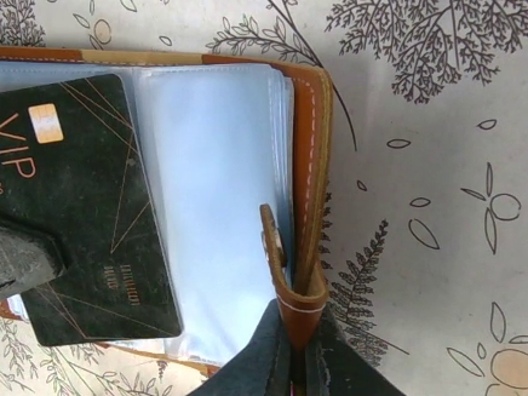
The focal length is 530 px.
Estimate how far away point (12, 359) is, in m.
0.244
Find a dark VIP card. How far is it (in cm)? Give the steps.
Location: (50, 132)
Opposite edges: (37, 87), (99, 339)
Size in the image = sqrt((99 - 37)**2 + (339 - 87)**2) = 260 px
True size ~ 8.3 cm
Distance from the camera = focal length * true size / size in the image = 530 * 8.3 / 260 = 16.9 cm
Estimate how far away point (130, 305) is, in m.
0.173
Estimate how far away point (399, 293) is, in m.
0.140
